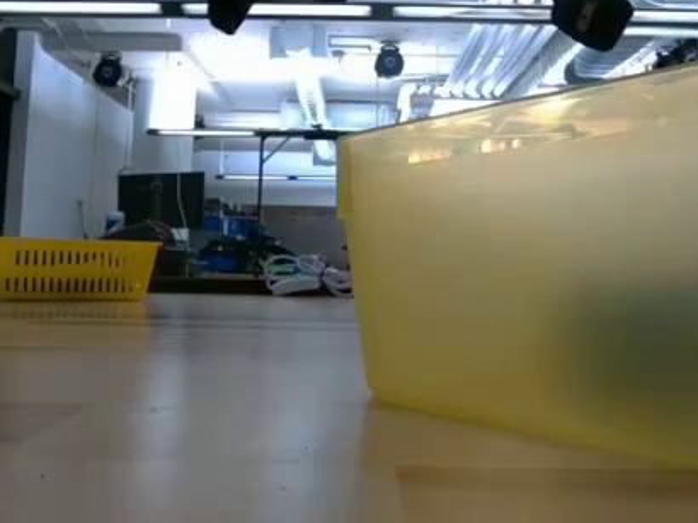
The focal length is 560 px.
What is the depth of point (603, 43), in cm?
48.9
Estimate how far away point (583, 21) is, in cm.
49.7
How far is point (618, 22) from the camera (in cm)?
46.8
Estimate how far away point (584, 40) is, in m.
0.50
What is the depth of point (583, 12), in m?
0.49
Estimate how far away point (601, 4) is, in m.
0.48
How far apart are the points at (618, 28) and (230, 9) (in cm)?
32.4
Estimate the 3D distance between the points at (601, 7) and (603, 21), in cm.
1.3
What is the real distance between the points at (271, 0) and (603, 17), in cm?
29.3
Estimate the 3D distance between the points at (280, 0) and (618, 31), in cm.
29.1
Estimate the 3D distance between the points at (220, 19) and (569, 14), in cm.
31.6
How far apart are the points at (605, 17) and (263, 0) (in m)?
0.30
